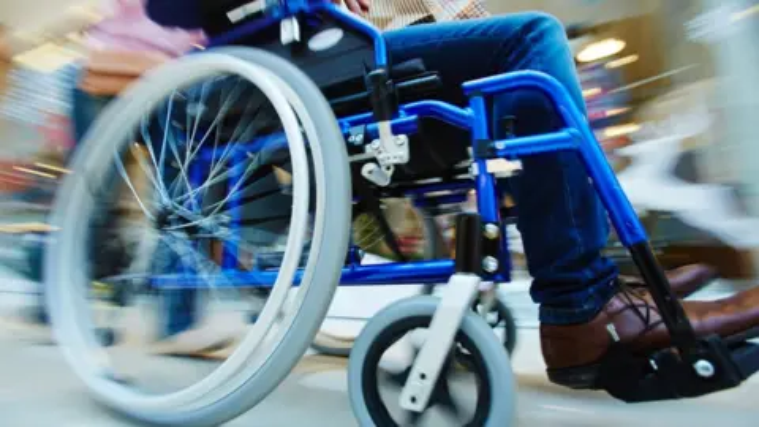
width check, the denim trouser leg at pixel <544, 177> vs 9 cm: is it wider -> yep
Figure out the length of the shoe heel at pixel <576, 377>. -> 6.8 cm
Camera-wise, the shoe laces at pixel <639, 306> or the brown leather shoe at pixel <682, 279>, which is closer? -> the shoe laces
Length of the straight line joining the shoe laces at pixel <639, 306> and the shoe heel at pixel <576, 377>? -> 13.5 cm
